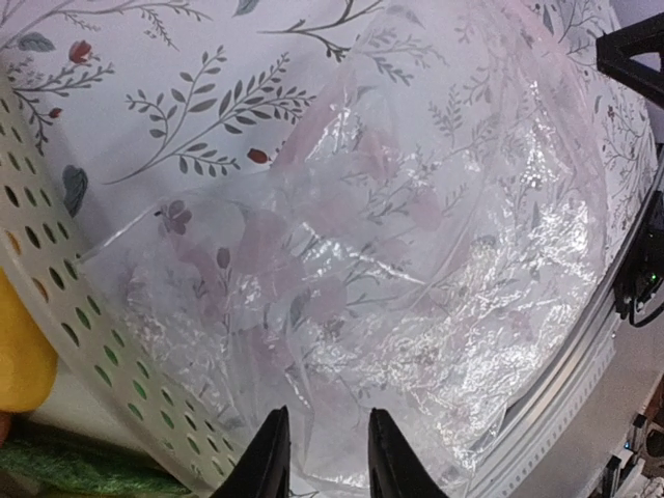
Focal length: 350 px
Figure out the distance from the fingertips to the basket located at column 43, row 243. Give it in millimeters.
102 mm

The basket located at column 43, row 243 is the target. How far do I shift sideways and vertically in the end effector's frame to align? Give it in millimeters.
88 mm left and 51 mm up

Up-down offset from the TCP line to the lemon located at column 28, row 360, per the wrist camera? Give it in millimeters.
20 mm up

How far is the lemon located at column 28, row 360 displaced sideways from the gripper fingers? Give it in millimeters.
95 mm left

